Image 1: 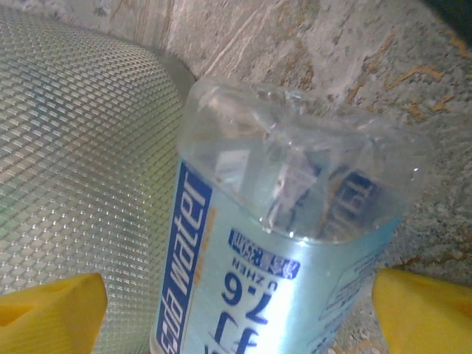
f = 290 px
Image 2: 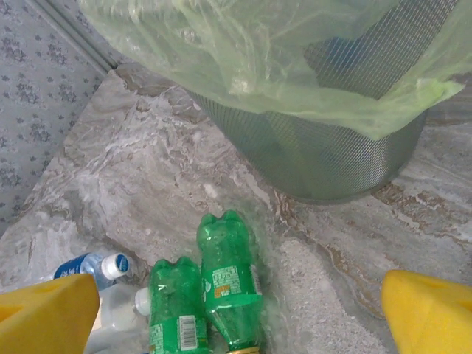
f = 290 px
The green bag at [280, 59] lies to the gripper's right.
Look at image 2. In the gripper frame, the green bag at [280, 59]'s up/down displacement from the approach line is 7 cm up.
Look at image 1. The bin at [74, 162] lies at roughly 12 cm from the camera.
